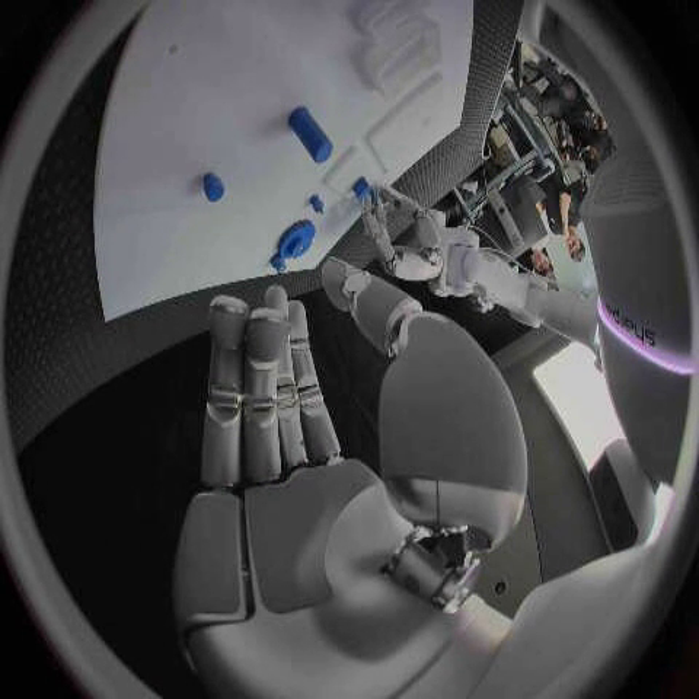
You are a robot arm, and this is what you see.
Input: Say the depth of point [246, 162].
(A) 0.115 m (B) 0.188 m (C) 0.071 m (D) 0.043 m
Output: A
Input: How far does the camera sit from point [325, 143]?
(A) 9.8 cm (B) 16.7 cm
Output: A
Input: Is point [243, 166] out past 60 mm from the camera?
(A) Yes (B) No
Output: A
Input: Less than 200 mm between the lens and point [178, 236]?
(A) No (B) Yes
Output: B
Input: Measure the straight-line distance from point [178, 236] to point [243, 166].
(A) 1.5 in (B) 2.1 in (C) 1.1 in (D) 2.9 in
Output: D
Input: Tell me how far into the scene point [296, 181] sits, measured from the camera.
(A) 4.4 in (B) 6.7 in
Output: B
